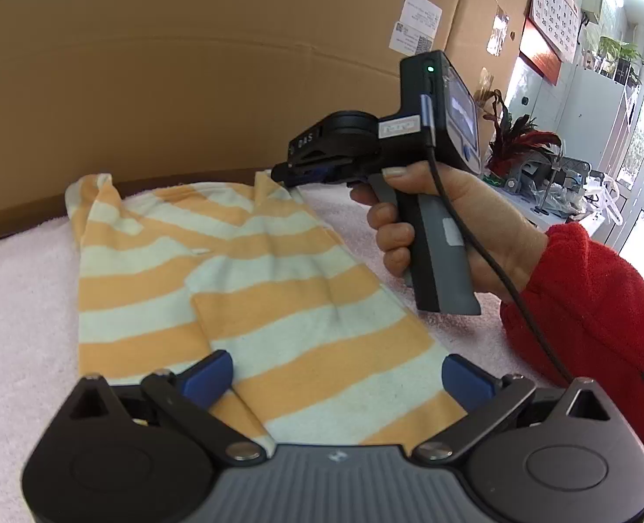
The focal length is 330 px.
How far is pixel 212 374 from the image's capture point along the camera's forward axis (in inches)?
4.61

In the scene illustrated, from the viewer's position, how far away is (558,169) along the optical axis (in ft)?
1.567

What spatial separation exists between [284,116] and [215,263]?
21.1cm

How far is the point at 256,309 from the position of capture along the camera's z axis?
6.62 inches

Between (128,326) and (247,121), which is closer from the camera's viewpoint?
(128,326)

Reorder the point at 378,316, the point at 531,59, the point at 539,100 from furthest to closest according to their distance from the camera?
1. the point at 539,100
2. the point at 531,59
3. the point at 378,316

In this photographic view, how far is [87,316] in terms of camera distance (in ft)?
0.475

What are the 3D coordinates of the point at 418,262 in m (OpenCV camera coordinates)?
(0.060, 0.001, 0.198)

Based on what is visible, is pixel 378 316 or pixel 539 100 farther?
pixel 539 100

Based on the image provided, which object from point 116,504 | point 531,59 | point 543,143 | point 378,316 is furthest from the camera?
point 531,59

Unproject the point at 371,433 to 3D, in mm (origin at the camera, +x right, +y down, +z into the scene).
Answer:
(20, 73, 124)

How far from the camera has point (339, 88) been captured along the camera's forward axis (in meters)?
0.335

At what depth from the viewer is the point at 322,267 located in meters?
0.221

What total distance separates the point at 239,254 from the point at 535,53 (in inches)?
33.59

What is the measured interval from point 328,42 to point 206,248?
24.8 cm

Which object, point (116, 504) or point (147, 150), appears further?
point (147, 150)

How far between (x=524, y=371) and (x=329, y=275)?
15.2 cm

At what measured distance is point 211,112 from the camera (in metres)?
0.277

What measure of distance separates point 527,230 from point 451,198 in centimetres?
5.8

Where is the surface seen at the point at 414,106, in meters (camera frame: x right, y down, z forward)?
(0.056, -0.097, 0.180)

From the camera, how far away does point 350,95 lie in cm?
34.8

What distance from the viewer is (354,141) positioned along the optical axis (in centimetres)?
20.0

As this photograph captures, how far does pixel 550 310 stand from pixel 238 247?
0.209 metres
